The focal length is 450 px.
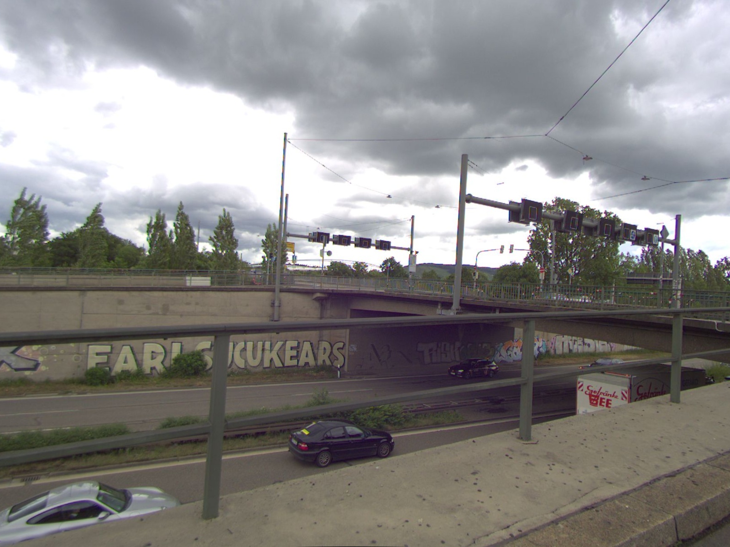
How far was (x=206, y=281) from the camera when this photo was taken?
127 feet

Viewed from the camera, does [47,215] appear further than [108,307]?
Yes

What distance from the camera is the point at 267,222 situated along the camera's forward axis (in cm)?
4737

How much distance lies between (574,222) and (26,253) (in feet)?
139

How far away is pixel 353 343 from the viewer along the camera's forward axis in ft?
127

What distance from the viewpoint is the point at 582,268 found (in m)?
80.5

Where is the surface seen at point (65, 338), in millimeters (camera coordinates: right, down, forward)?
(-18945, 3914, 27977)

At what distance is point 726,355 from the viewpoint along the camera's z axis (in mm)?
16207

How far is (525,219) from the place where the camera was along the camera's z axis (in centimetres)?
2900

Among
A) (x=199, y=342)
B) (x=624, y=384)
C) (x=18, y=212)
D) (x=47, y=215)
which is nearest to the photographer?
(x=624, y=384)

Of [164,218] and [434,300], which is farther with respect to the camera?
[164,218]

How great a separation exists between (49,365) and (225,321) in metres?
11.1

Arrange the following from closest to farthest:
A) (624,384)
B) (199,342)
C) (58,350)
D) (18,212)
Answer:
1. (624,384)
2. (58,350)
3. (199,342)
4. (18,212)

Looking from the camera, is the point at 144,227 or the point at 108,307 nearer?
the point at 108,307

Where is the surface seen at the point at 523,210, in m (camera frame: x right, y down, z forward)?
(9.66, -3.66, 27.67)

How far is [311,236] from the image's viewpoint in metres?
56.4

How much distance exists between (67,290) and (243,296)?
11.3 metres

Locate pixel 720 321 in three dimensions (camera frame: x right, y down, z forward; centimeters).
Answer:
(1164, 150, 1498)

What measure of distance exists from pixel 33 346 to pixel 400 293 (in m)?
23.1

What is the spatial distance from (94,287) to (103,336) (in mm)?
3142

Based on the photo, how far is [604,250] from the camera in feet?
266

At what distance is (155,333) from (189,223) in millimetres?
21225

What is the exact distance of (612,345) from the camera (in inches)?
2527
